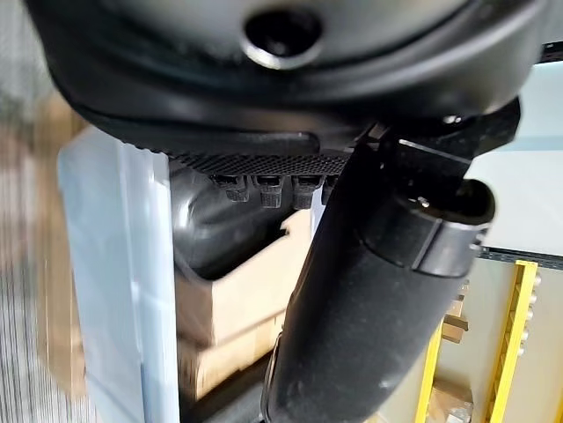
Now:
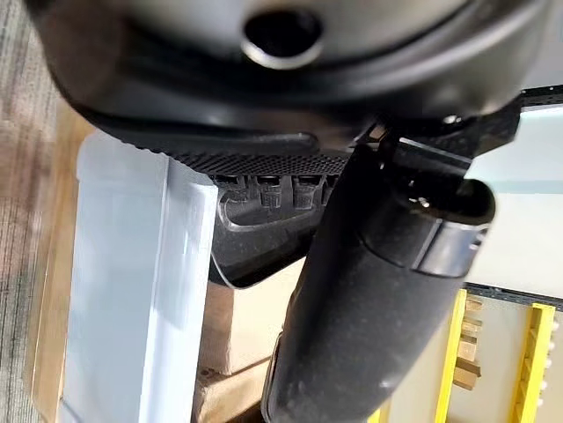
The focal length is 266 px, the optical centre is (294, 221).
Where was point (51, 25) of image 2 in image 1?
on the gripper
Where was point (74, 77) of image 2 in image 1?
on the gripper
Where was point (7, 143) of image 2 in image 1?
out of view
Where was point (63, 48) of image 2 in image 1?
on the gripper
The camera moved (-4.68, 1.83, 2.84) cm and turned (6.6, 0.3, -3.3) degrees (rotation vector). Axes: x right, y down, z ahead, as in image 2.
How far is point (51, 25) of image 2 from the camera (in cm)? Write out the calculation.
Same point in image 1: it moves with the camera, so can't triangulate
Estimated depth ~ 4.2 cm
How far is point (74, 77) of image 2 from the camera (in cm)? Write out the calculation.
Same point in image 1: it moves with the camera, so can't triangulate
Estimated depth ~ 4.6 cm
